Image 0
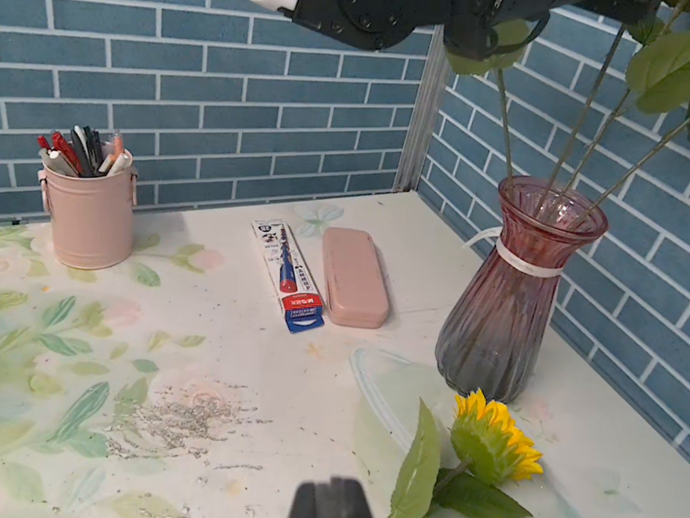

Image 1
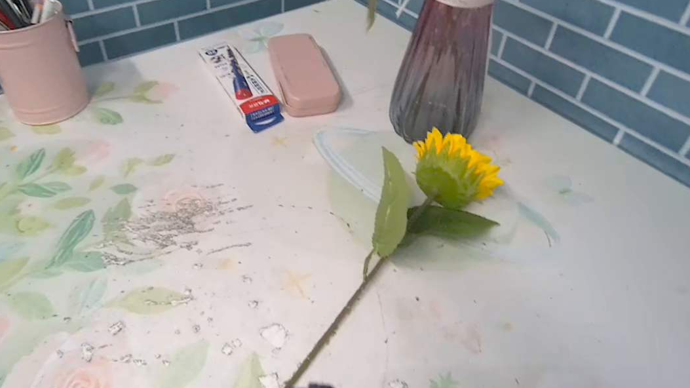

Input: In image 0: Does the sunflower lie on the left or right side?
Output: Right.
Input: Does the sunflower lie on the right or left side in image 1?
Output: Right.
